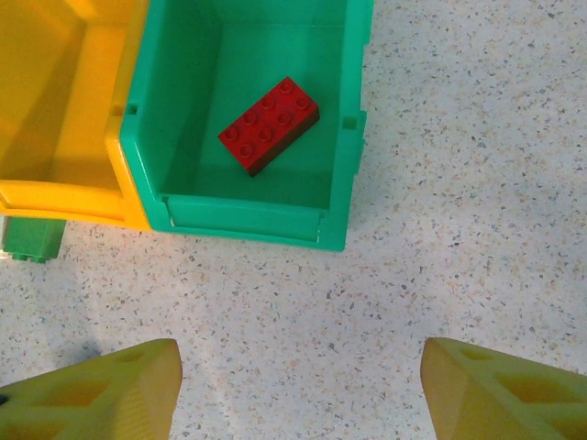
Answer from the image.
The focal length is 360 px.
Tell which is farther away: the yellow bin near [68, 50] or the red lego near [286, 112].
The yellow bin.
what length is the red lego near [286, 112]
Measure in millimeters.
~62 millimeters.
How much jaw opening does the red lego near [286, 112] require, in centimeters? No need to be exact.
~3 centimeters.
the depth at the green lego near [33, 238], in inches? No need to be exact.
~10 inches.
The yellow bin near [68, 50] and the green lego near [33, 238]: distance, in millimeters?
~152 millimeters.
